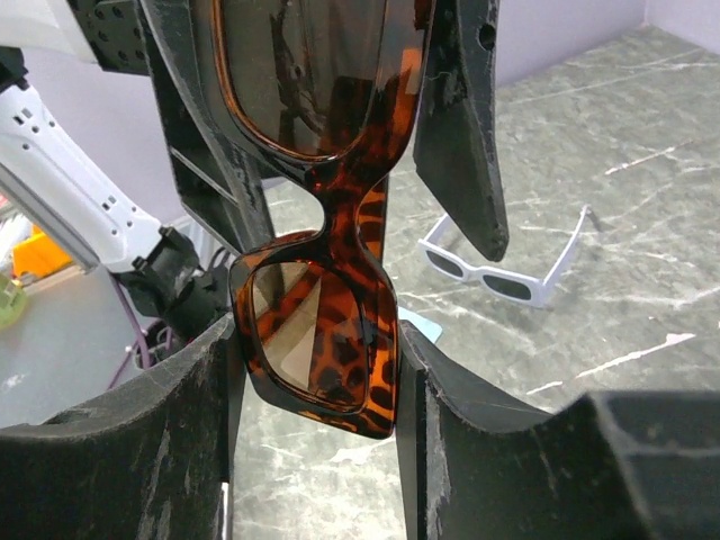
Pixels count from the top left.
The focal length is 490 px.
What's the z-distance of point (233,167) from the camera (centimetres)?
14.5 centimetres.
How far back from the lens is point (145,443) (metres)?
0.066 metres.
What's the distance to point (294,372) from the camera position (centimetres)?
13.1 centimetres.
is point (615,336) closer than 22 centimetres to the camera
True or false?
False.
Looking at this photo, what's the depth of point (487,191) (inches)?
6.9 inches.
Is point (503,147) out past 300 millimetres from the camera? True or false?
True.
